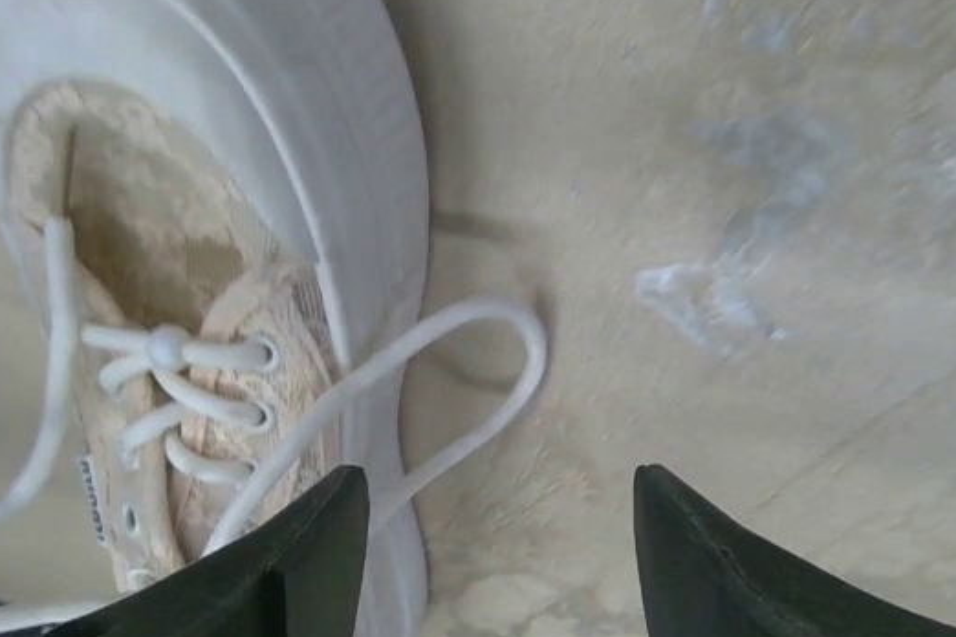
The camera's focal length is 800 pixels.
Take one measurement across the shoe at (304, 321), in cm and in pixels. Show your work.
Real span ≈ 12.5 cm
Edges: (23, 276), (544, 360)
Apparent span = √((544 - 23)² + (360 - 276)²) = 528 px
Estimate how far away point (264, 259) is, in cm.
15.7
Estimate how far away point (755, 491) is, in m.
0.22
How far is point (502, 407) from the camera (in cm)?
22.4
